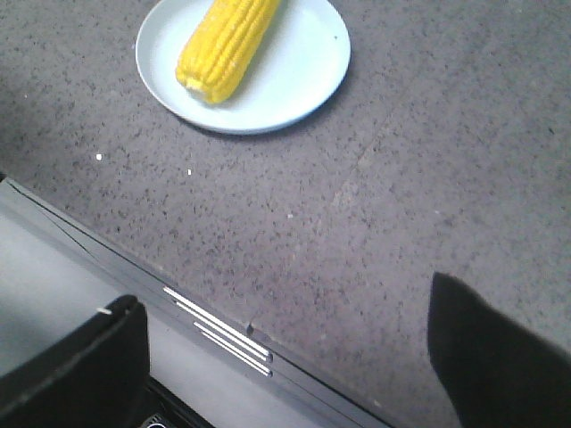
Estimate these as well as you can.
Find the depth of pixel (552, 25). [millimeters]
The camera is 434 mm from pixel (552, 25).

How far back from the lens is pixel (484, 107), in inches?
It's roughly 15.2 in from the lens.

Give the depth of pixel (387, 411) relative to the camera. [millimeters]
It's 276 mm away.

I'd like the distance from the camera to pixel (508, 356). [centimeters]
The depth is 8.1 cm.

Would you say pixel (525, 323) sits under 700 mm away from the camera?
yes

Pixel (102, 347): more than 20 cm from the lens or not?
no

